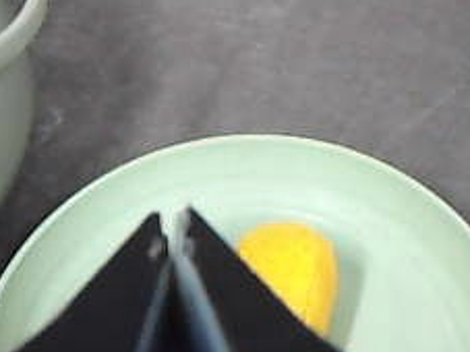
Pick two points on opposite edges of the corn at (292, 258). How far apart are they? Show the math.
Real size ≈ 3.9 cm
Edge pixels: (261, 225), (334, 301)
Size in the image = √((334 - 261)² + (301 - 225)²) = 105 px
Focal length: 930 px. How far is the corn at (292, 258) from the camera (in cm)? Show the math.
Distance from the camera = focal length × real size / size in the image = 930 × 3.9 / 105 = 34.5 cm
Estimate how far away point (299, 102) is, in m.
0.456
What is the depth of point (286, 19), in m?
0.501
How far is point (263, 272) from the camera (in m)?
0.341
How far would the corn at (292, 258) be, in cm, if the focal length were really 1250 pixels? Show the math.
Distance from the camera = focal length × real size / size in the image = 1250 × 3.9 / 105 = 46.4 cm
